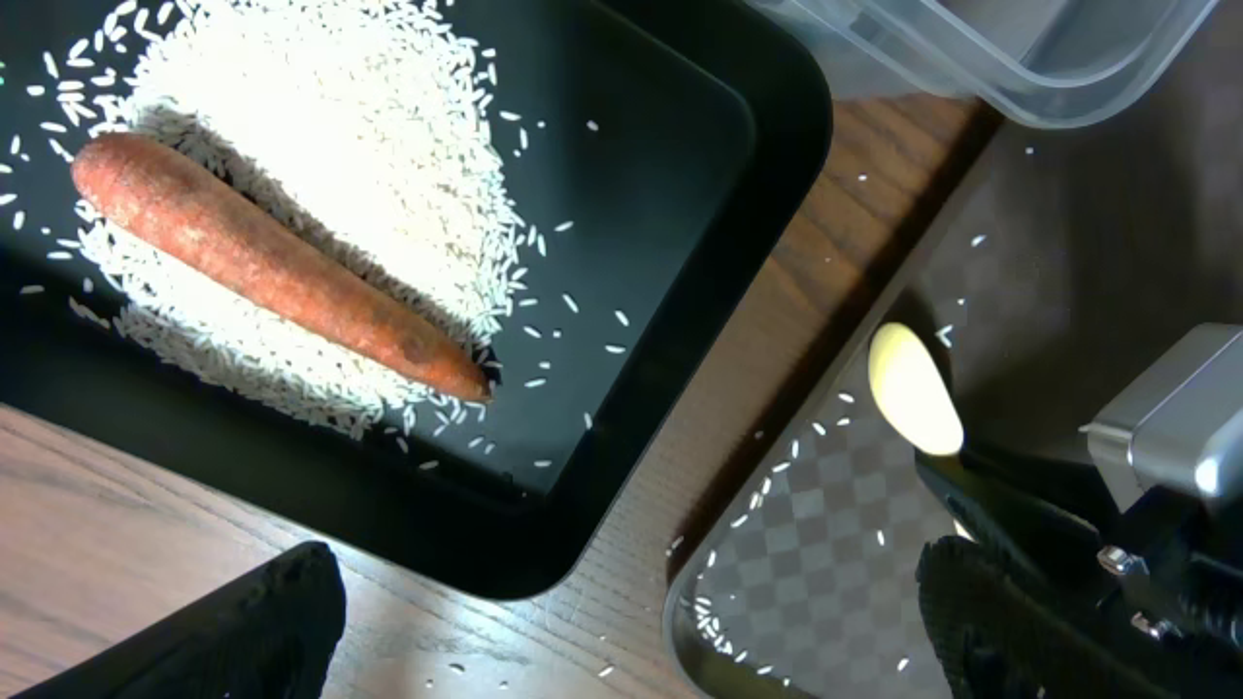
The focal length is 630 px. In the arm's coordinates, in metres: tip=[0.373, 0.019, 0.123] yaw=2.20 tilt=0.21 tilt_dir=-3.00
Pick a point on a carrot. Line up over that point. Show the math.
Carrot: pixel (148, 187)
Spot straight below the gripper: (586, 349)
Gap right in the image ≈ -0.118 m
Gap up in the image ≈ 0.055 m
Image right, in the arm's axes = (cos(yaw), sin(yaw)) = (cos(2.20), sin(2.20)) = (-0.589, 0.808)
Image up, in the arm's axes = (-sin(yaw), cos(yaw)) = (-0.808, -0.589)
Move = gap right × image right + gap up × image up = -0.118 × (-0.589, 0.808) + 0.055 × (-0.808, -0.589) = (0.025, -0.128) m
Goal = tip + move = (0.373, 0.019) + (0.025, -0.128) = (0.398, -0.109) m
Length of the move = √(0.025² + (-0.128)²) = 0.130 m
Lined up before the move (within 0.02 m)? 0.130 ≥ 0.02, so no
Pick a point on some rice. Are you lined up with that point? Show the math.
Rice: pixel (364, 144)
Spot straight below the gripper: (586, 349)
Gap right in the image ≈ -0.068 m
Gap up in the image ≈ 0.068 m
Image right, in the arm's axes = (cos(yaw), sin(yaw)) = (cos(2.20), sin(2.20)) = (-0.589, 0.808)
Image up, in the arm's axes = (-sin(yaw), cos(yaw)) = (-0.808, -0.589)
Move = gap right × image right + gap up × image up = -0.068 × (-0.589, 0.808) + 0.068 × (-0.808, -0.589) = (-0.015, -0.095) m
Goal = tip + move = (0.373, 0.019) + (-0.015, -0.095) = (0.358, -0.076) m
Length of the move = √((-0.015)² + (-0.095)²) = 0.096 m
Lined up (within 0.02 m)? 0.096 ≥ 0.02, so no
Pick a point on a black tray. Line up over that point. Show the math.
Black tray: pixel (674, 185)
Spot straight below the gripper: (586, 349)
Gap right in the image ≈ 0.029 m
Gap up in the image ≈ 0.055 m
Image right, in the arm's axes = (cos(yaw), sin(yaw)) = (cos(2.20), sin(2.20)) = (-0.589, 0.808)
Image up, in the arm's axes = (-sin(yaw), cos(yaw)) = (-0.808, -0.589)
Move = gap right × image right + gap up × image up = 0.029 × (-0.589, 0.808) + 0.055 × (-0.808, -0.589) = (-0.062, -0.009) m
Goal = tip + move = (0.373, 0.019) + (-0.062, -0.009) = (0.311, 0.010) m
Length of the move = √((-0.062)² + (-0.009)²) = 0.063 m
Lined up before the move (within 0.02 m)? 0.063 ≥ 0.02, so no
